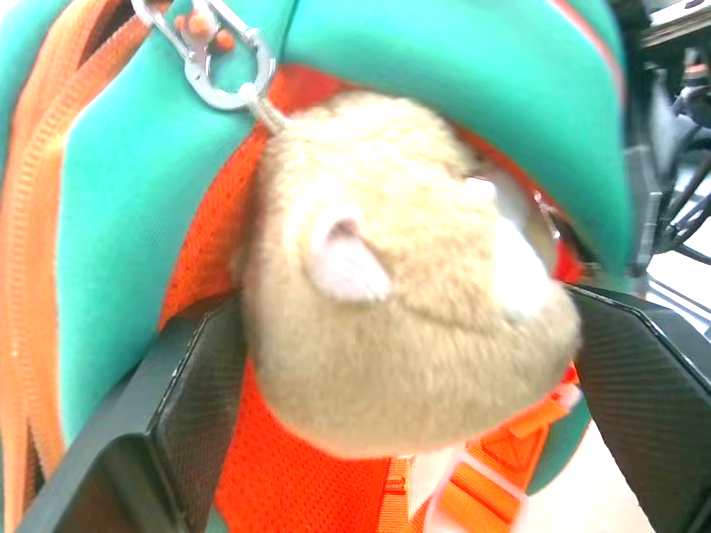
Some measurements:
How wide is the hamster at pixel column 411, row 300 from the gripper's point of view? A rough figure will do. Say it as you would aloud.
five centimetres
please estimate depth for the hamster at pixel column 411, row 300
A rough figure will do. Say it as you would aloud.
seven centimetres
